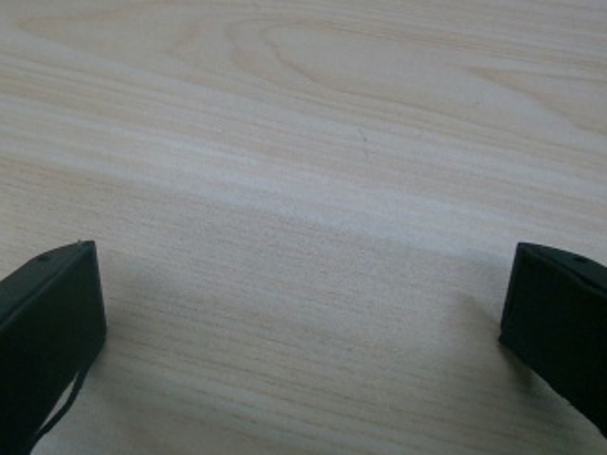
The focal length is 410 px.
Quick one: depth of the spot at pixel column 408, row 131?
approximately 12.5 cm

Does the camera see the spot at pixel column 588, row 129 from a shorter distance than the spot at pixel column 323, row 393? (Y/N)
N

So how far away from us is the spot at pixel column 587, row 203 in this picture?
approximately 11.8 cm

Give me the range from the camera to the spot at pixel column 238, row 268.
approximately 10.1 cm

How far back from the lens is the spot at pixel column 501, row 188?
approximately 11.8 cm

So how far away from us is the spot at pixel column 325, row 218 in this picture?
approximately 10.9 cm

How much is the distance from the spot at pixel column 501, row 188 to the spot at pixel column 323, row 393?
approximately 7.4 cm

